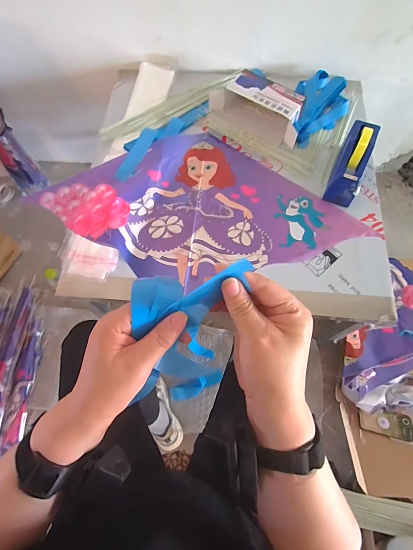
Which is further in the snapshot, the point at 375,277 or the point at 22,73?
the point at 22,73

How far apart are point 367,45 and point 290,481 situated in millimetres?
1139

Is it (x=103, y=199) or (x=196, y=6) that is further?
(x=196, y=6)

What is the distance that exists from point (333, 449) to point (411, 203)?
102.3 centimetres

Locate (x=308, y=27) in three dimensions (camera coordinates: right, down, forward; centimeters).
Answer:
(30.4, -73.3, 90.5)

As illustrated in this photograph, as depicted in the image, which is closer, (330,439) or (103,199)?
(103,199)

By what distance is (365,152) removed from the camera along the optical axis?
0.73m

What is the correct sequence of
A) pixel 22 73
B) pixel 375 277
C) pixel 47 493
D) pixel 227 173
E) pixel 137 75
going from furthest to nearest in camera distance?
pixel 22 73 → pixel 137 75 → pixel 227 173 → pixel 375 277 → pixel 47 493

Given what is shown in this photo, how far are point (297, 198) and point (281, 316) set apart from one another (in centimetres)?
62.1

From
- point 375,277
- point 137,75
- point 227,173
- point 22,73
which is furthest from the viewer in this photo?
point 22,73

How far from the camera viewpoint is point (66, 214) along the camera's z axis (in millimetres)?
790

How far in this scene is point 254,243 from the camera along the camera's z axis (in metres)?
0.76

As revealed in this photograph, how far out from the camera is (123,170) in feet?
2.65

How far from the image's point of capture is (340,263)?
2.406 feet

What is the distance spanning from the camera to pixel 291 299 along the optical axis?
256mm

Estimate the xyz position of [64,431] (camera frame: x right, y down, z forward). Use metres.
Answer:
(-0.119, 0.132, 0.257)

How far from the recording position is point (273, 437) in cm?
25.9

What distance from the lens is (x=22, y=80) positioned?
1065mm

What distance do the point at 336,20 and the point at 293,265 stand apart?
0.75m

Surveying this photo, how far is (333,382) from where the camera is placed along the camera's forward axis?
1021mm

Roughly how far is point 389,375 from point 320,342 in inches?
8.74

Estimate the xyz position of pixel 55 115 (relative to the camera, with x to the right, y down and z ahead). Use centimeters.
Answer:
(-59.2, -62.5, 119.3)

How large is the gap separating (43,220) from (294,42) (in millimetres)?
1084
